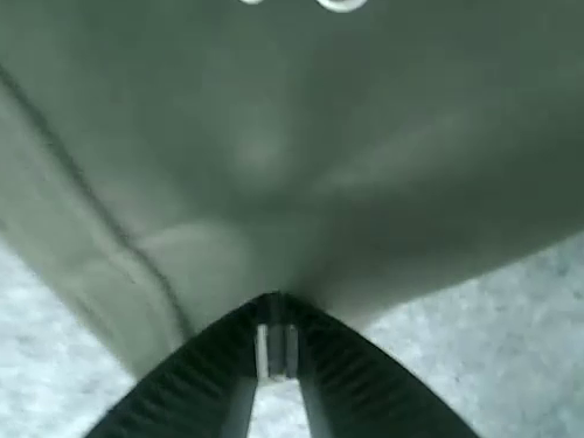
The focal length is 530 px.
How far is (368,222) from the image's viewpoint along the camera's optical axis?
13.3cm

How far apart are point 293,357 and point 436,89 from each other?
0.071 metres

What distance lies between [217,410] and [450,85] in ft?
0.288

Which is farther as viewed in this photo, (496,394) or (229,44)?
(496,394)

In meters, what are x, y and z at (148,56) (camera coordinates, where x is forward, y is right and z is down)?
(0.117, -0.031, -0.036)

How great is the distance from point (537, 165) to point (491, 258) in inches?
1.23

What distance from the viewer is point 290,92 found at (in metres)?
0.124

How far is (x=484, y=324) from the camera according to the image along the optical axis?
0.169m

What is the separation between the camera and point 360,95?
0.125 metres

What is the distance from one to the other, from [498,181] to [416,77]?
0.120 feet

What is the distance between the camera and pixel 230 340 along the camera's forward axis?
4.51 inches

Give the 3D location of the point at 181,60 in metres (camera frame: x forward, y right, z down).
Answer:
(0.119, -0.025, -0.035)

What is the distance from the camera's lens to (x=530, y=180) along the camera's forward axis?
138 mm

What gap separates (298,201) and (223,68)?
0.036 metres

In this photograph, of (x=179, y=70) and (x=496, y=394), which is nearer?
(x=179, y=70)

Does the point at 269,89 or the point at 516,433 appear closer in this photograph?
the point at 269,89

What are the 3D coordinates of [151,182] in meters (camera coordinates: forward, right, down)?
(0.134, -0.035, -0.009)

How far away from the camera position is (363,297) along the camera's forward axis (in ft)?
0.473

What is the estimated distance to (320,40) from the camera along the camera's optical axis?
118 mm

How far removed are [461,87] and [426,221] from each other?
36 millimetres

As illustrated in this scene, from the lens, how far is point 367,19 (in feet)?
0.382
